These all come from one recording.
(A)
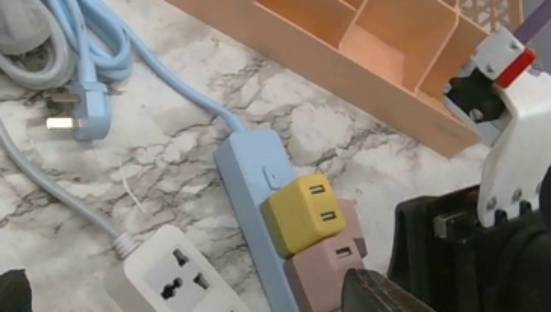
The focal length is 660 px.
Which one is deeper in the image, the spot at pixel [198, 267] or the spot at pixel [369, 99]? It would be the spot at pixel [369, 99].
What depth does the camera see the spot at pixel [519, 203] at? About 31.3 centimeters.
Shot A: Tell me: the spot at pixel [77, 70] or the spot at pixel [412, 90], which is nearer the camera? The spot at pixel [77, 70], it seems.
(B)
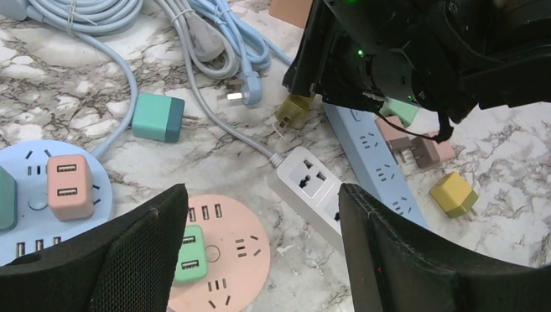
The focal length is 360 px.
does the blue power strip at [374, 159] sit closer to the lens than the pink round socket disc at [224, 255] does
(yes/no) No
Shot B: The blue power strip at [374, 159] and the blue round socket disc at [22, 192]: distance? Around 34.4 centimeters.
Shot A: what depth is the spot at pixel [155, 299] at About 36.2 centimeters.
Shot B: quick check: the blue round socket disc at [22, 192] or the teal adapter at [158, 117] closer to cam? The blue round socket disc is in front.
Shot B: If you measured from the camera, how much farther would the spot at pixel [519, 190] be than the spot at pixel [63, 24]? It's 16.6 centimeters farther away.
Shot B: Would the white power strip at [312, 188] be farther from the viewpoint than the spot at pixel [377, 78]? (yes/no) Yes
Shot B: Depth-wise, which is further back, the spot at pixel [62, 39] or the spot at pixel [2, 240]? That would be the spot at pixel [62, 39].
